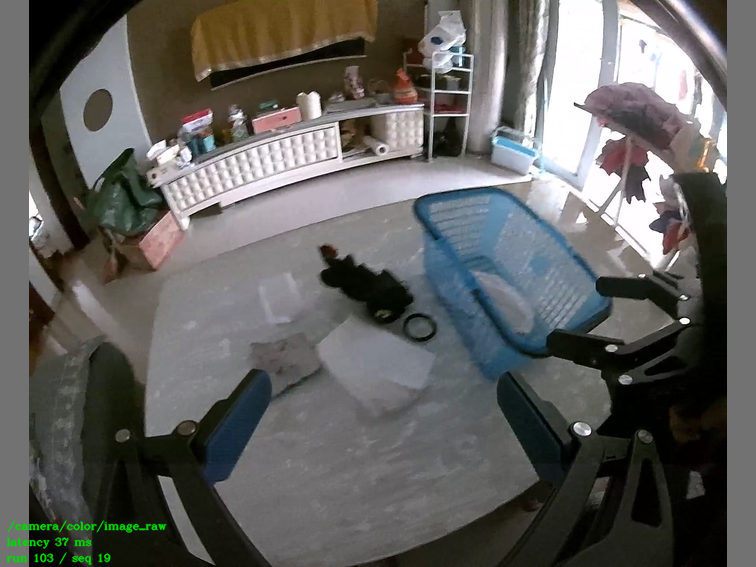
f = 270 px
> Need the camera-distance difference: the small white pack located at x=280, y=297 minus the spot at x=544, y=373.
8.8 cm.
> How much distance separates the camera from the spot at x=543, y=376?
29.8 cm.
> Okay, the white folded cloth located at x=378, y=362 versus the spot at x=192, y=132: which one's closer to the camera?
The white folded cloth located at x=378, y=362.
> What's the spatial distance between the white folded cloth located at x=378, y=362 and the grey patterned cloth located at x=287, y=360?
12.7 cm.
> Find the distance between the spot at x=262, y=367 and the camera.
32.2 cm.
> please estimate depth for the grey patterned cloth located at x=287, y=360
32.9 cm.
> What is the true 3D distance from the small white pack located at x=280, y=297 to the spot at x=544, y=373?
39.7 cm.
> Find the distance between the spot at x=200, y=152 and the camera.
106.4 cm.
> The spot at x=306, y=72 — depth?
117.3 cm.
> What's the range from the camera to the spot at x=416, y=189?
140.1 cm.
